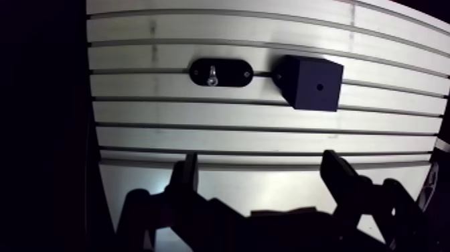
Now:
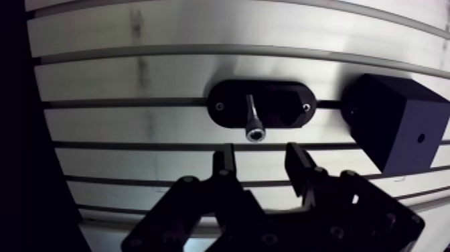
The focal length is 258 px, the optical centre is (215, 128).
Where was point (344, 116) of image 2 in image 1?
[275, 82]
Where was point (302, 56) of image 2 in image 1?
[245, 45]
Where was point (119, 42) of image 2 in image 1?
[142, 36]
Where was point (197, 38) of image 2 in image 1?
[185, 35]
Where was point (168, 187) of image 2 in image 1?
[164, 128]
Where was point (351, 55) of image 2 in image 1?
[278, 44]
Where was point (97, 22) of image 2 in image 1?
[130, 24]
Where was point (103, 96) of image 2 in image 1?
[130, 67]
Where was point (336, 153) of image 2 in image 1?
[274, 108]
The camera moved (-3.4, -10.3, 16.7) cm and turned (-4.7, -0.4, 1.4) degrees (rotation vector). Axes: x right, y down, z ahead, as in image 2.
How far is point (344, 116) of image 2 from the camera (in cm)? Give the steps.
In image 1: (275, 82)
Lens distortion: too large to triangulate
Depth by eye: about 24.1 cm
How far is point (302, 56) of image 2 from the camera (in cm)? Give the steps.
In image 1: (245, 45)
Lens distortion: too large to triangulate
Depth by eye: about 22.6 cm
